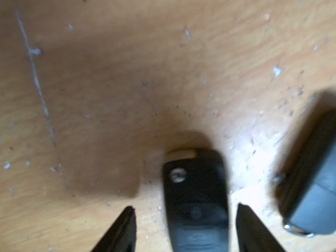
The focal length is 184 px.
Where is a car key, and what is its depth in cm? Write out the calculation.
Position in the image: (196, 200)
Endpoints: (165, 210), (228, 205)
Apparent span = sqrt((228 - 165)^2 + (210 - 205)^2) = 63 px
Real span: about 2.9 cm
Distance = focal length * real span / apparent span = 184 * 2.9 / 63 = 8.5 cm
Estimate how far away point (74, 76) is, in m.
0.085
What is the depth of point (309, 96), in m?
0.092
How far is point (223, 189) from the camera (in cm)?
8.6
